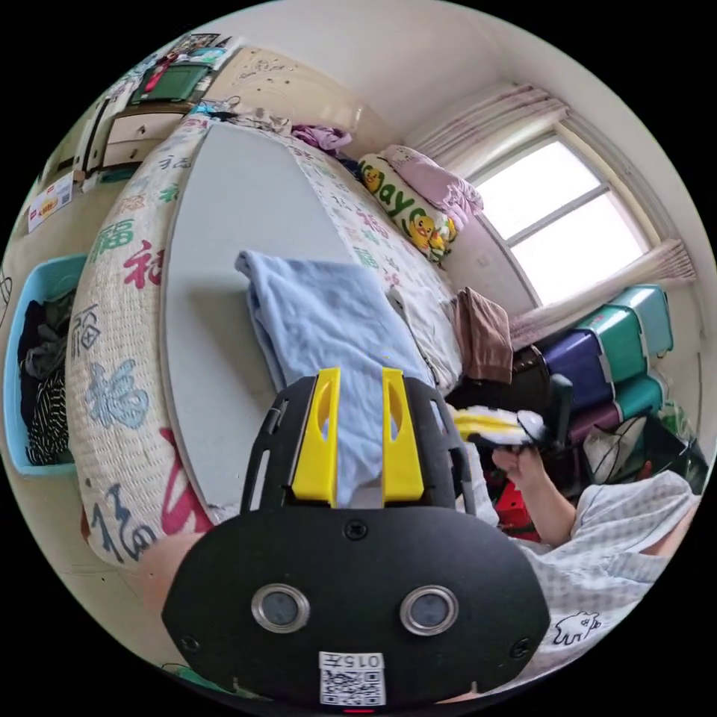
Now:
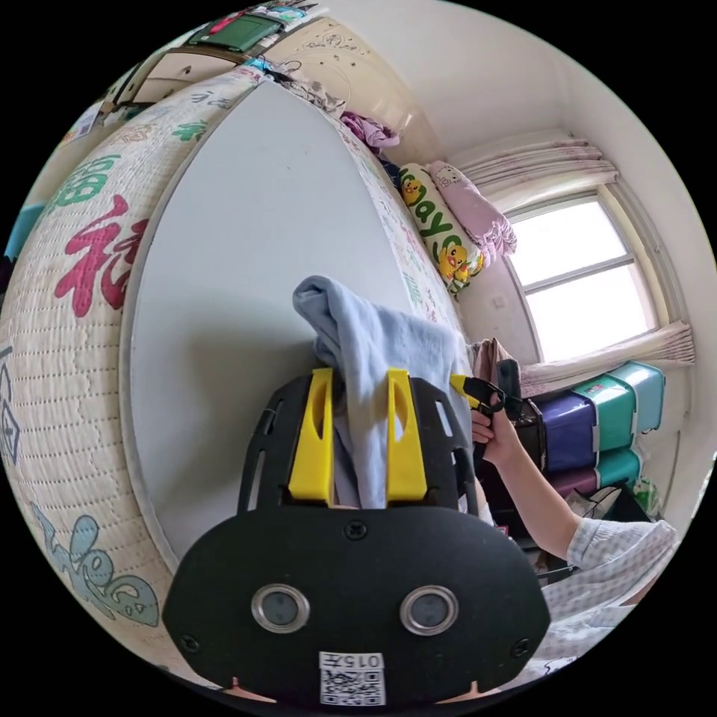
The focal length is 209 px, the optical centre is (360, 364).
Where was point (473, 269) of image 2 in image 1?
[446, 235]
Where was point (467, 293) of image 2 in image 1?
[451, 260]
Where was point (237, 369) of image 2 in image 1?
[213, 300]
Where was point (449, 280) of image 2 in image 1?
[427, 250]
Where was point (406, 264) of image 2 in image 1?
[359, 241]
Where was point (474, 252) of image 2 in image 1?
[440, 218]
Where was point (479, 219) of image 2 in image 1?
[436, 187]
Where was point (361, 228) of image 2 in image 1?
[301, 223]
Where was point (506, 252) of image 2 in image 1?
[475, 210]
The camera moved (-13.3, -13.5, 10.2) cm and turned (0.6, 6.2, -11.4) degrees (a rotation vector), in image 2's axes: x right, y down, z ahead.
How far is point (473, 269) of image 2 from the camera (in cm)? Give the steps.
In image 1: (446, 235)
Lens distortion: too large to triangulate
Estimated depth ≈ 123.7 cm
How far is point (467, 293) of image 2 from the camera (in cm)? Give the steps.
In image 1: (451, 260)
Lens distortion: too large to triangulate
Estimated depth ≈ 161.6 cm
